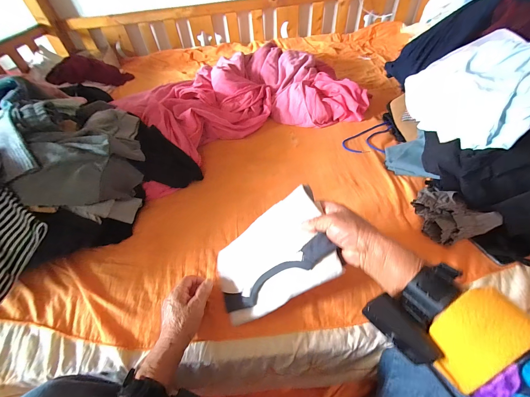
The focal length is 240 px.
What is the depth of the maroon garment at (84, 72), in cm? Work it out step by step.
Endpoints: (46, 74), (134, 77)
Physical size ≈ 40.9 cm
Apparent size = √((134 - 46)² + (77 - 74)²) = 88 px
Distance from the camera = focal length × physical size / apparent size = 240 × 40.9 / 88 = 111.5 cm
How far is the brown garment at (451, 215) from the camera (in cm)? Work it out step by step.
Endpoints: (420, 190), (496, 227)
Physical size ≈ 17.7 cm
Apparent size = √((496 - 420)² + (227 - 190)²) = 85 px
Distance from the camera = focal length × physical size / apparent size = 240 × 17.7 / 85 = 50.0 cm
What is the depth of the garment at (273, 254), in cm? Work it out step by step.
Endpoints: (225, 306), (337, 247)
Physical size ≈ 21.5 cm
Apparent size = √((337 - 225)² + (306 - 247)²) = 127 px
Distance from the camera = focal length × physical size / apparent size = 240 × 21.5 / 127 = 40.6 cm
